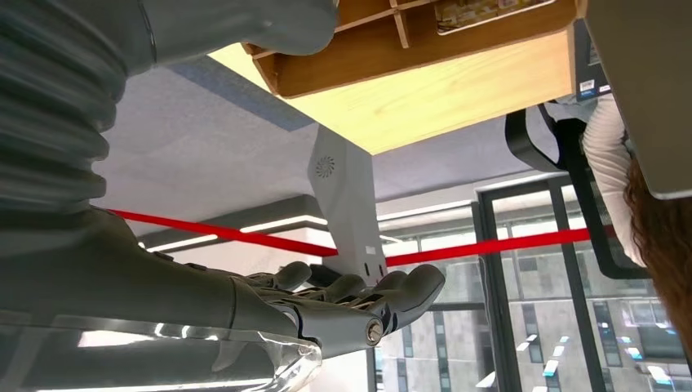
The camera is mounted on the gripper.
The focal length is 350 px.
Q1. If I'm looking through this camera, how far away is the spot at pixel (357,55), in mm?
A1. 248

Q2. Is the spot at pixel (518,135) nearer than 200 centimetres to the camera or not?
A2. yes

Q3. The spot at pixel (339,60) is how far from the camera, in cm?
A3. 25.2

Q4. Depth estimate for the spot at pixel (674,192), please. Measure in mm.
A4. 190

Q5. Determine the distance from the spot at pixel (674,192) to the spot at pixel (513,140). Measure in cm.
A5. 78.6

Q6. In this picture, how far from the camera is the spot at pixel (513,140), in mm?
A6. 916

